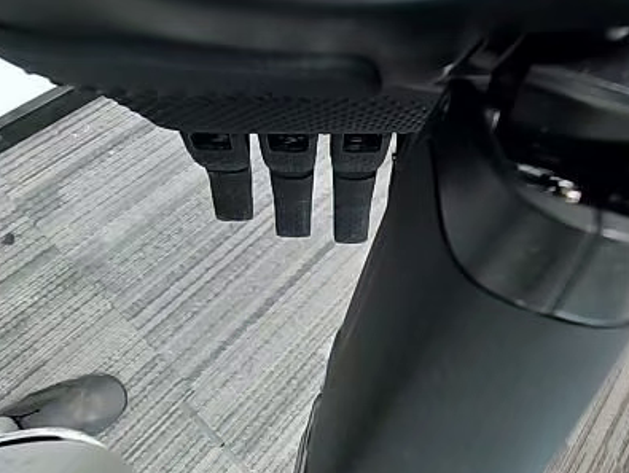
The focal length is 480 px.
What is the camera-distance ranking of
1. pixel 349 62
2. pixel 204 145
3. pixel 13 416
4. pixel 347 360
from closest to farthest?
pixel 349 62 < pixel 347 360 < pixel 204 145 < pixel 13 416

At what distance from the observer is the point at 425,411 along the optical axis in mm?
70

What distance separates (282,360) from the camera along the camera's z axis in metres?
0.65

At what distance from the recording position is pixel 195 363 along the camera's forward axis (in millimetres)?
603

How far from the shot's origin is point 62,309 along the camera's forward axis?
0.55m

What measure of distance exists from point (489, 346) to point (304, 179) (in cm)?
11.5

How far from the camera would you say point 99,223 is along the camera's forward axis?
0.58m

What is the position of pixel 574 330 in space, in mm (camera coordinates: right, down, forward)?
(30, 11, 56)

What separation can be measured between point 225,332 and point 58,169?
0.900 feet

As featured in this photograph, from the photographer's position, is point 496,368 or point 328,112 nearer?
point 496,368

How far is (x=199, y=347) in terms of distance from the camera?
609mm

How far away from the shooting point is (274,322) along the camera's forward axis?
0.65 meters

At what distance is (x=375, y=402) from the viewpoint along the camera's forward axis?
2.98 inches

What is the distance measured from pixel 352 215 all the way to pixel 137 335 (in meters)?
0.49

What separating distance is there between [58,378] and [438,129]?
1.929ft

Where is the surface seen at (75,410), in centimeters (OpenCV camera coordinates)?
(-24.8, 17.9, 52.6)

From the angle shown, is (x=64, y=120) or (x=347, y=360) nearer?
(x=347, y=360)

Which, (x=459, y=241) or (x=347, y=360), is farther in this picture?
(x=347, y=360)

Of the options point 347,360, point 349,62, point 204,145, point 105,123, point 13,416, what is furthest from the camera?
point 105,123

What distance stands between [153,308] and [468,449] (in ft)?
1.86

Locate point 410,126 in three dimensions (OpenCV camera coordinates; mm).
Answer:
(16, -19, 82)

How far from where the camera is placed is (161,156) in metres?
0.62

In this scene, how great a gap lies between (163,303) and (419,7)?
59.4 cm
